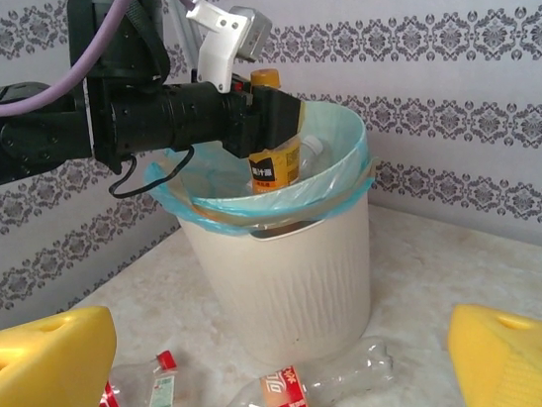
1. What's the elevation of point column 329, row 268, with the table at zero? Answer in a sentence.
Its height is 17.1 centimeters.
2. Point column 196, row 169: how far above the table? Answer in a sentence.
Its height is 26.2 centimeters.
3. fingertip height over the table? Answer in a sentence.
The drop is 41.2 centimeters.
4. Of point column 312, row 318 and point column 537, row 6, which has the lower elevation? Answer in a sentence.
Point column 312, row 318 is lower.
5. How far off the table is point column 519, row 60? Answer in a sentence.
Its height is 30.0 centimeters.
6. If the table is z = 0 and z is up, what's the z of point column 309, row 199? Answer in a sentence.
It's 27.9 centimeters up.
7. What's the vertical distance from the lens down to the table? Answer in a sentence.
It's 48.7 centimeters up.
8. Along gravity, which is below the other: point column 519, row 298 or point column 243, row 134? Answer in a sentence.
Point column 519, row 298 is lower.
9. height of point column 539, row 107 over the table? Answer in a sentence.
Its height is 23.2 centimeters.
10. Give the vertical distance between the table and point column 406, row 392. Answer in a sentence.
Its height is 0.0 centimeters.
